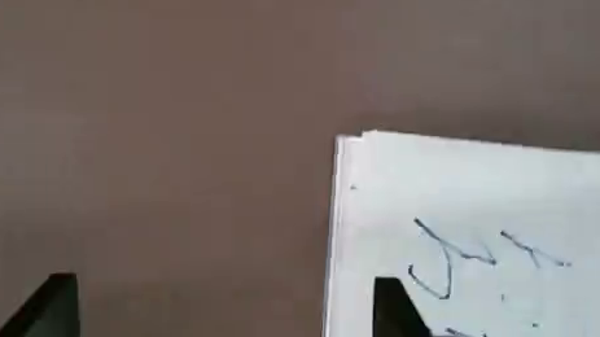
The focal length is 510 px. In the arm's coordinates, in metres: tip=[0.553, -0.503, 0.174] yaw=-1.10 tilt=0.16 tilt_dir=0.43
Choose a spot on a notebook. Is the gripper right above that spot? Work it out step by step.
Notebook: pixel (528, 252)
Going straight down, the gripper lands at: (245, 205)
Offset right in the image ≈ 0.180 m
Offset up in the image ≈ -0.029 m
Image right, in the arm's axes = (cos(yaw), sin(yaw)) = (cos(-1.10), sin(-1.10)) = (0.454, -0.891)
Image up, in the arm's axes = (-sin(yaw), cos(yaw)) = (0.891, 0.454)
Move = offset right · image right + offset up · image up = 0.180 · (0.454, -0.891) + (-0.029) · (0.891, 0.454) = (0.056, -0.174) m
Goal = tip + move = (0.553, -0.503) + (0.056, -0.174) = (0.609, -0.677) m
Distance to move = √(0.056² + (-0.174)²) = 0.183 m
Lined up (within 0.02 m)? 0.183 ≥ 0.02, so no
